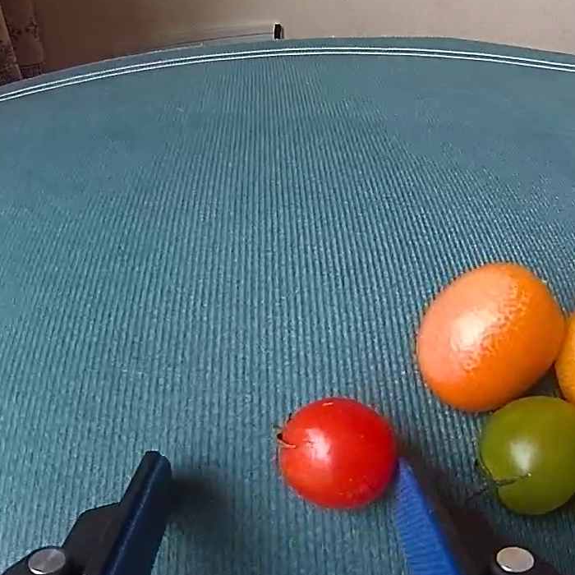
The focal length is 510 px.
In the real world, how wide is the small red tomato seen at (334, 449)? Just about 2.7 centimeters.
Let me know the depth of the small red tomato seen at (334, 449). Around 11.0 centimeters.
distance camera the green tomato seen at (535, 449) Around 10.4 centimeters.
